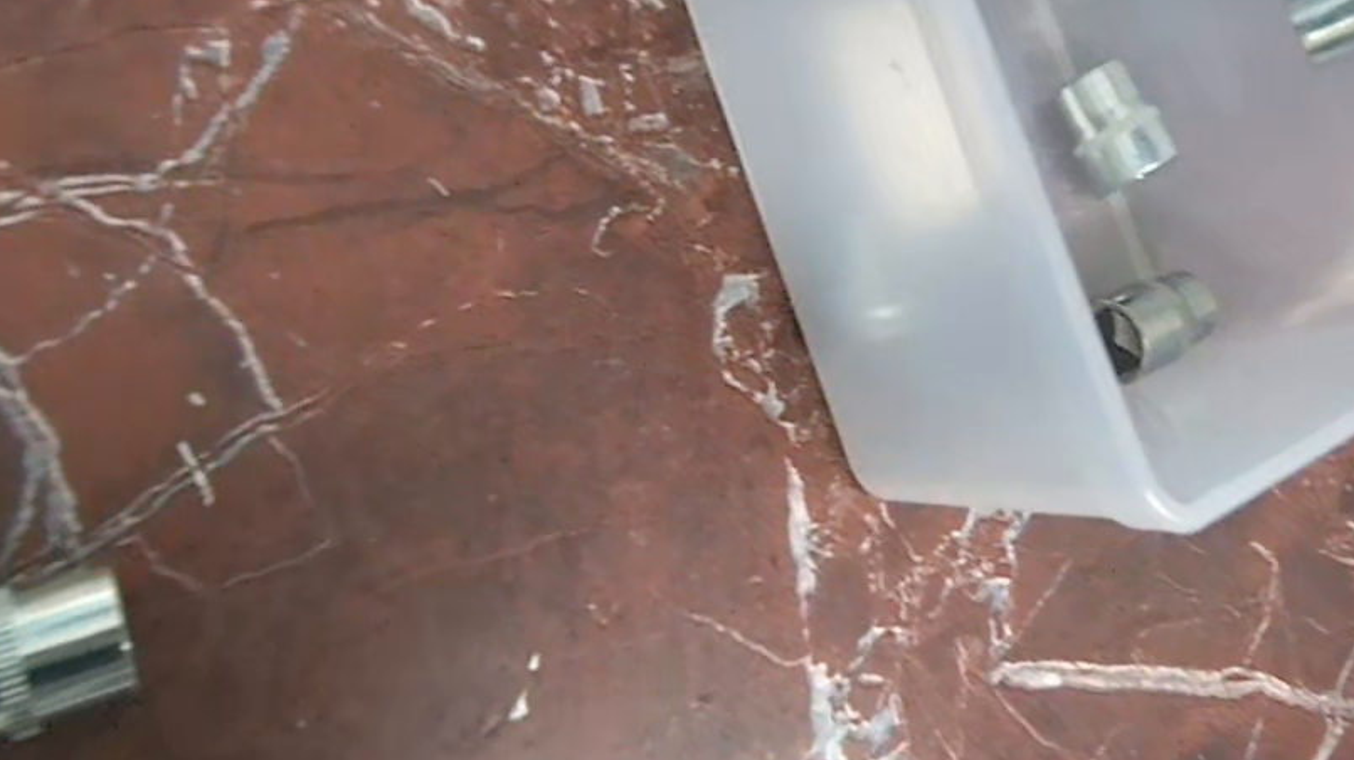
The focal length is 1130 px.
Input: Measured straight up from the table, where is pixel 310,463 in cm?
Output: 0.0 centimeters
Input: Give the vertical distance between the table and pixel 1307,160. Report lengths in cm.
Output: 4.0 centimeters
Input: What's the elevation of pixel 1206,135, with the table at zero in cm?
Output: 2.2 centimeters
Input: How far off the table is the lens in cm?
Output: 17.8 centimeters
